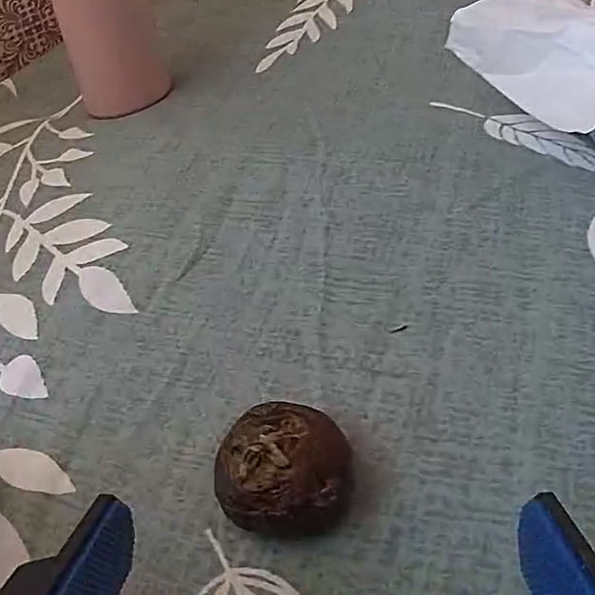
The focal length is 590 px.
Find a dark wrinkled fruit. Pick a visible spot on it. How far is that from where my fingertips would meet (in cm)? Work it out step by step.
Where the fingertips would meet: at (324, 512), depth ≈ 12.9 cm
Dark wrinkled fruit: at (285, 469), depth ≈ 15.0 cm
Forward = object depth - fingertip depth = 15.0 - 12.9 = 2.1 cm
Right of the fingertips ≈ -1.0 cm
Down from the fingertips ≈ -0.6 cm
Straight-line distance = √(forward² + right² + down²) = √(2.1² + (-1.0)² + (-0.6)²) = 2.4 cm
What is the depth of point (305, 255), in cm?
23.8
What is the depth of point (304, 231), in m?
0.25
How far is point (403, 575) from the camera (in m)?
0.15
